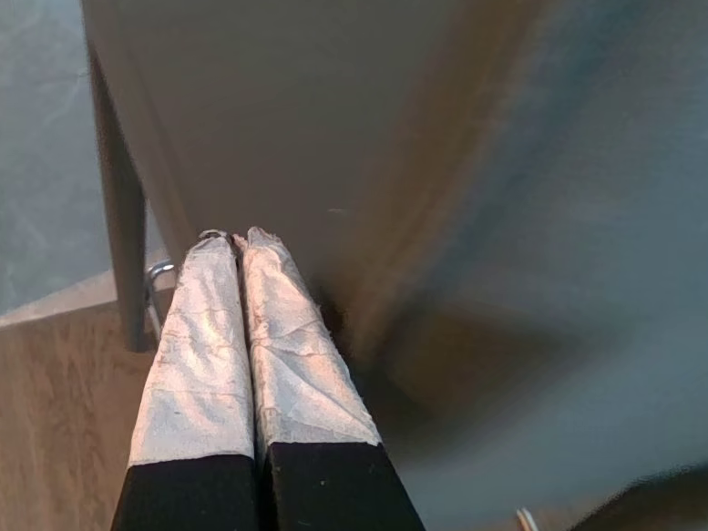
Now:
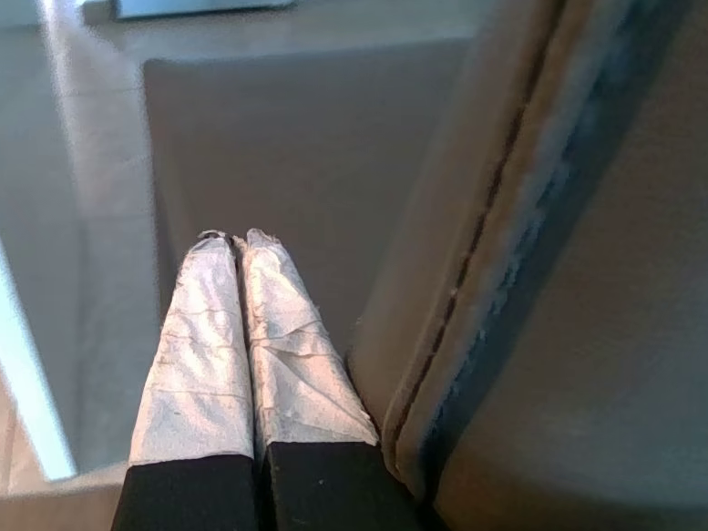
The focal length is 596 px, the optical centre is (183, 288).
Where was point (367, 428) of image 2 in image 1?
on the gripper
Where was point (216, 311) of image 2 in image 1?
on the gripper
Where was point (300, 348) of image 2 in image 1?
on the gripper
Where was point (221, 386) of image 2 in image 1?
on the gripper
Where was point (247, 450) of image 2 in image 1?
on the gripper
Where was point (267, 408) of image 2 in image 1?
on the gripper
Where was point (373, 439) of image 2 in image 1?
on the gripper
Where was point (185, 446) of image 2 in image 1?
on the gripper
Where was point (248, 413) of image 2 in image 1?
on the gripper
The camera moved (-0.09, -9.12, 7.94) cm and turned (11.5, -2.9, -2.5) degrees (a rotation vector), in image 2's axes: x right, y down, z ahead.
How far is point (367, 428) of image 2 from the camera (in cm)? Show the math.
Same point in image 1: it moves with the camera, so can't triangulate
Depth ≈ 8.2 cm
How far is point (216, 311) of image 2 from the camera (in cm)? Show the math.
Same point in image 1: it moves with the camera, so can't triangulate
Depth ≈ 10.4 cm
